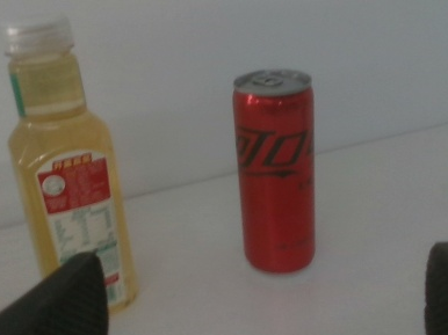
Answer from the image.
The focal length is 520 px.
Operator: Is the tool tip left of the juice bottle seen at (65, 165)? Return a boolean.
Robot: False
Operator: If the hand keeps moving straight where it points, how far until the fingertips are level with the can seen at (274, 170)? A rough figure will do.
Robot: 23cm.
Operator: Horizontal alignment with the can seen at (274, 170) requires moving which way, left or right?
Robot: Right.
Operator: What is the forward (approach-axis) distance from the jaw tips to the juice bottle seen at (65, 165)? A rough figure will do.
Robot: 19cm.
